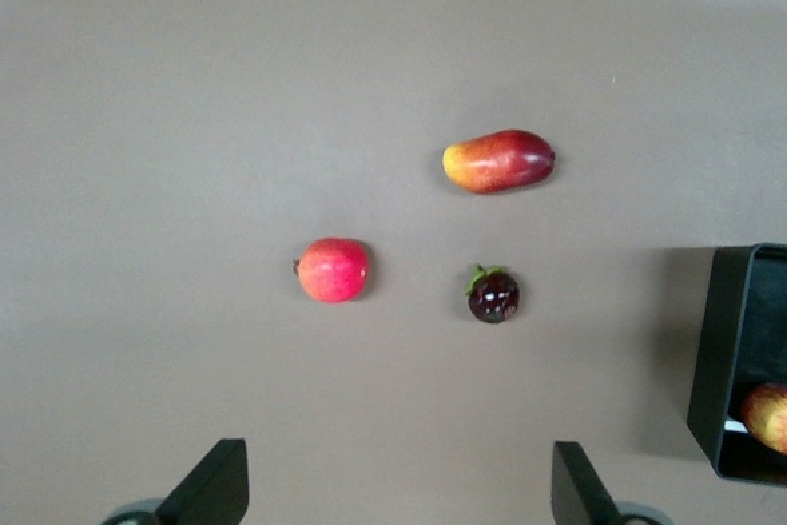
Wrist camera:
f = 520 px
| horizontal and vertical fingertip correction for the round fruit located at (495,291) (cm; use signs: + is right and up) | [+8.0, +0.4] |
| horizontal and vertical fingertip correction for the mango-like fruit located at (505,159) (cm; positive means right and up) | [+8.9, +14.7] |
| fingertips to the mango-like fruit located at (505,159) along approach axis (cm) | 40.6 |
| forward distance from the fingertips along the approach axis to the round fruit located at (495,291) (cm) | 41.3 |
